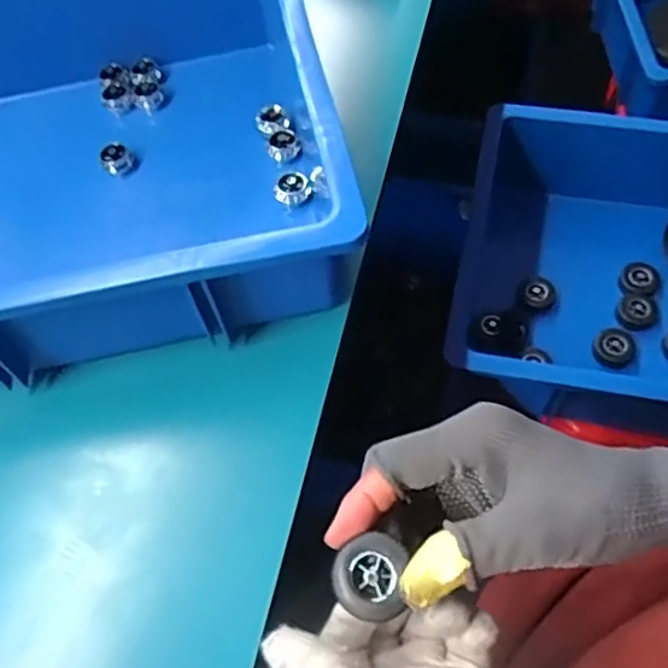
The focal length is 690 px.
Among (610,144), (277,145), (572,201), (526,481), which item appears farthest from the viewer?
(572,201)

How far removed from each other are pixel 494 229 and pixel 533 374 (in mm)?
223

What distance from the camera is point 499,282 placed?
0.71 m

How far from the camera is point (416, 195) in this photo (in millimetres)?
1046

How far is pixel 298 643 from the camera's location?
0.30m

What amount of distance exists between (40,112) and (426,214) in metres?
0.62

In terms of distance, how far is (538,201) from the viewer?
2.554 feet

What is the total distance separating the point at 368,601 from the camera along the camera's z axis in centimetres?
30.4

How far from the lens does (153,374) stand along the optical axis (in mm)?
456

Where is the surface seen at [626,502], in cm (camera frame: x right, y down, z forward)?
(13.0, 7.5, 30.6)

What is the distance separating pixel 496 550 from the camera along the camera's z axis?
0.30 meters

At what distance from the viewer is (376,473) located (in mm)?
315

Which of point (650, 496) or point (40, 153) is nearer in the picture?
point (650, 496)

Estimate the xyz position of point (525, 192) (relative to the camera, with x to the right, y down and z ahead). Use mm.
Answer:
(211, -157, 762)

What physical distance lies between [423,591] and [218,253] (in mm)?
192

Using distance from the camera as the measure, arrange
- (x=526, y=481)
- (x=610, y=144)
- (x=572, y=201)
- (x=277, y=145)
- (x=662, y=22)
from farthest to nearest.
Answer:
(x=662, y=22) > (x=572, y=201) > (x=610, y=144) > (x=277, y=145) > (x=526, y=481)

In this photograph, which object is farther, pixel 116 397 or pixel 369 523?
pixel 116 397

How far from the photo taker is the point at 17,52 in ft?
1.77

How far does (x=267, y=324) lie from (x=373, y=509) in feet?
0.54

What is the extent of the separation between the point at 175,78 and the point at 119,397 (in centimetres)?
26.7

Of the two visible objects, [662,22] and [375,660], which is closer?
[375,660]

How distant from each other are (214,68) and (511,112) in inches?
12.02

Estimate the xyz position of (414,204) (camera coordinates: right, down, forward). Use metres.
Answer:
(0.122, -0.197, 1.047)
